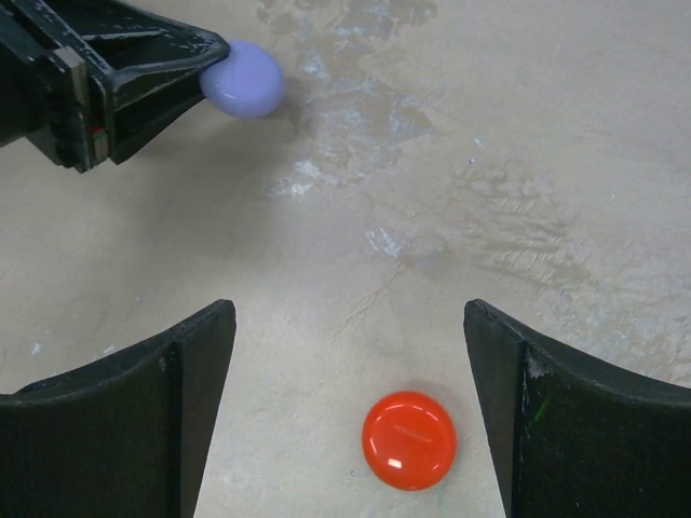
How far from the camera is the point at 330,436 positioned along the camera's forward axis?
0.239 m

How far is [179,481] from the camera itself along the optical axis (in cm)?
10.2

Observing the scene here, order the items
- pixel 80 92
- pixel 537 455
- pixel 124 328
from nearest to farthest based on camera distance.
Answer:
pixel 537 455 → pixel 80 92 → pixel 124 328

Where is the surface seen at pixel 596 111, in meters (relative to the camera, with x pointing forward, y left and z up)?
(0.250, -0.145, 0.091)

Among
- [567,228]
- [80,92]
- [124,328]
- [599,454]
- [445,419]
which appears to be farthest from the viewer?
[124,328]

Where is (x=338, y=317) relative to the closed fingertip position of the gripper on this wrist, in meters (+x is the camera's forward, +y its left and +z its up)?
(0.102, 0.007, -0.016)

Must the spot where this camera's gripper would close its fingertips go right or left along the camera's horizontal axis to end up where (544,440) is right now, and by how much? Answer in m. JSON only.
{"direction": "right", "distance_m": 0.042}

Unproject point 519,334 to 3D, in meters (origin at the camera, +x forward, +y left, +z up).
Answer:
(0.108, -0.043, -0.018)

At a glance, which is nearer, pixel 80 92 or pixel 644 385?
pixel 644 385

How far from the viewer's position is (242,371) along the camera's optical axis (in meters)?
0.254

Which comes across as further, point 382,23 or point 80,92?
point 382,23

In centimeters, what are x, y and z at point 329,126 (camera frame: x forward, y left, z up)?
(27.5, 1.5, 9.0)

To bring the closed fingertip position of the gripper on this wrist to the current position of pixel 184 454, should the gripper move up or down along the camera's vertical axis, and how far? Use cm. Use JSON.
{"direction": "down", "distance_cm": 3.2}

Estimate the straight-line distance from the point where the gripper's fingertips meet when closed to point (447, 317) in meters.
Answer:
0.108

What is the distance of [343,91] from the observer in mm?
279

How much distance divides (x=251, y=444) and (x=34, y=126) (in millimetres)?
197

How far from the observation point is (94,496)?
7.2 cm

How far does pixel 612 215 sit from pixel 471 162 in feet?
0.278

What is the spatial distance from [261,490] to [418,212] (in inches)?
7.29

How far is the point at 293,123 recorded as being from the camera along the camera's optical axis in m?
0.280

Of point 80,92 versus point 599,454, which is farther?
point 80,92

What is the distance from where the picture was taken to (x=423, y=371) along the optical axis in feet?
0.781

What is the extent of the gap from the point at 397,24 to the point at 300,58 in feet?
0.227

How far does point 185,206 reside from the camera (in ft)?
0.923

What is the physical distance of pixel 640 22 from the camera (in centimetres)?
25.6

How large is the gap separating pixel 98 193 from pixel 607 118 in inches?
13.15

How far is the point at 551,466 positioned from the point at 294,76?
0.903 ft
